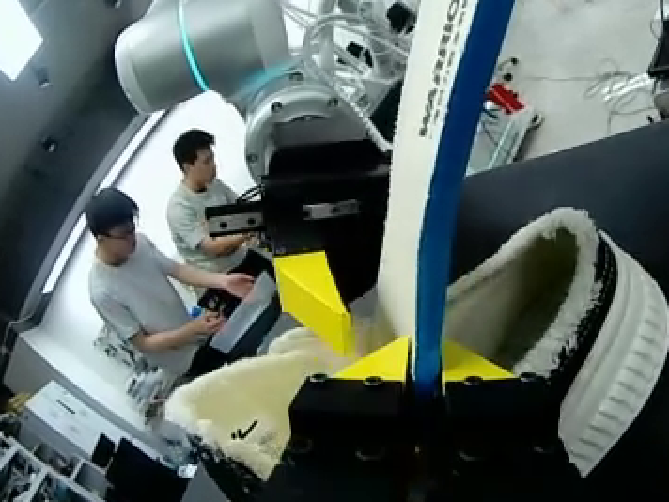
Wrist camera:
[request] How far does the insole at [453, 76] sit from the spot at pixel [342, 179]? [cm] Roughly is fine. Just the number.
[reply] 14
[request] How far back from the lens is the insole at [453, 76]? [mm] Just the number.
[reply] 70
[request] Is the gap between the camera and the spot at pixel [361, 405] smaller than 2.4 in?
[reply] nope
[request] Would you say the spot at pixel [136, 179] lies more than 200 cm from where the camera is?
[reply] yep
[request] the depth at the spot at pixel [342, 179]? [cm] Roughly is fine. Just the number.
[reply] 21
